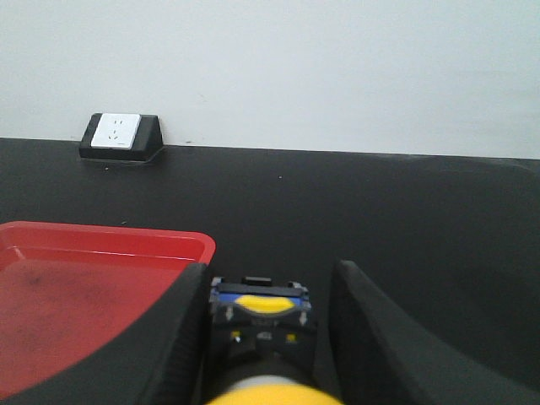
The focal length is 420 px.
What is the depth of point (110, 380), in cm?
6.5
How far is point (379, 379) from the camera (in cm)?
6.5
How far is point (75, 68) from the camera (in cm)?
86.9
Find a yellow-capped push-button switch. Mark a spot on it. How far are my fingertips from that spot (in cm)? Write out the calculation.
Where the fingertips would meet: at (270, 293), depth ~ 12.0 cm
Yellow-capped push-button switch: at (254, 303), depth ~ 9.5 cm
Forward = object depth - fingertip depth = 9.5 - 12.0 = -2.5 cm
Right of the fingertips ~ -0.4 cm
Down from the fingertips ~ -0.4 cm
Total distance = sqrt(forward**2 + right**2 + down**2) = sqrt((-2.5)**2 + (-0.4)**2 + (-0.4)**2) = 2.6 cm
